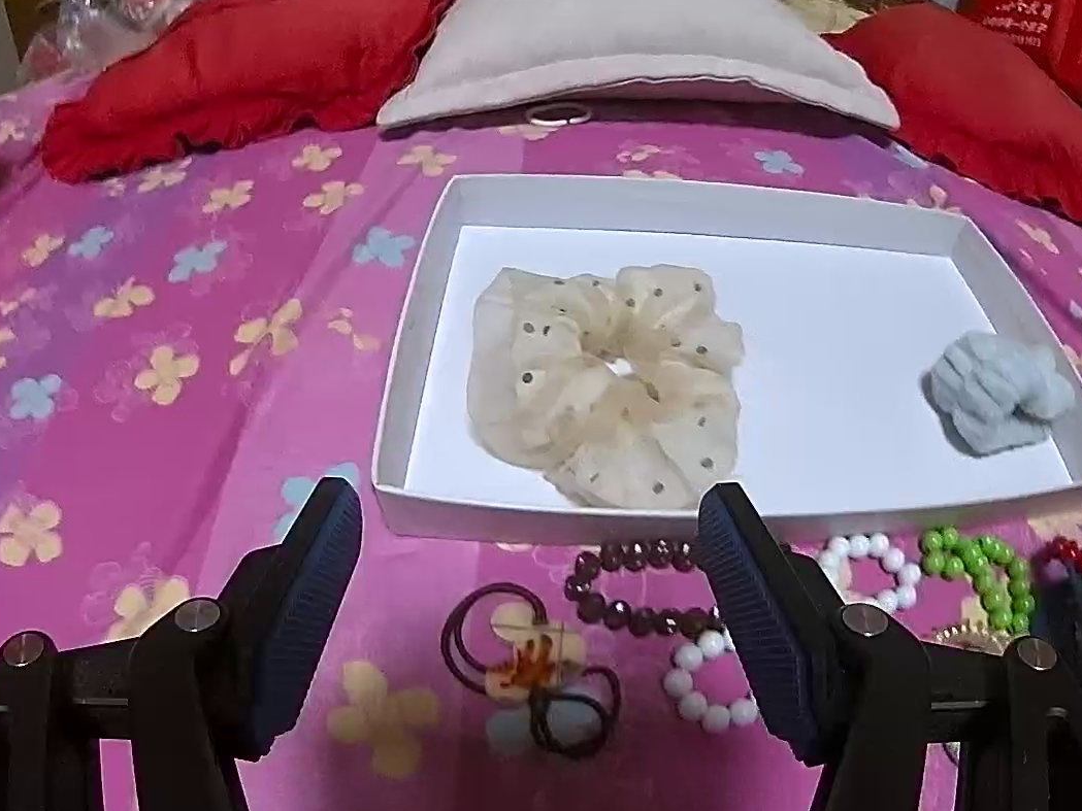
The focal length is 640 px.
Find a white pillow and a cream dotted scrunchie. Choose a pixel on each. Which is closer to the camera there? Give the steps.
White pillow: at (619, 29), depth ≈ 44.0 cm
Cream dotted scrunchie: at (603, 384), depth ≈ 24.2 cm
Comparison: 24.2 < 44.0
Closer: cream dotted scrunchie
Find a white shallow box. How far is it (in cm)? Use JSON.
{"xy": [433, 245], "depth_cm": 31.5}
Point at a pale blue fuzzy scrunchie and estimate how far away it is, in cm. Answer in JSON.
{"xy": [995, 395], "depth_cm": 22.4}
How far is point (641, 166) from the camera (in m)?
0.43
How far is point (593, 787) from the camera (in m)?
0.16
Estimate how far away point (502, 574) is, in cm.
21.6
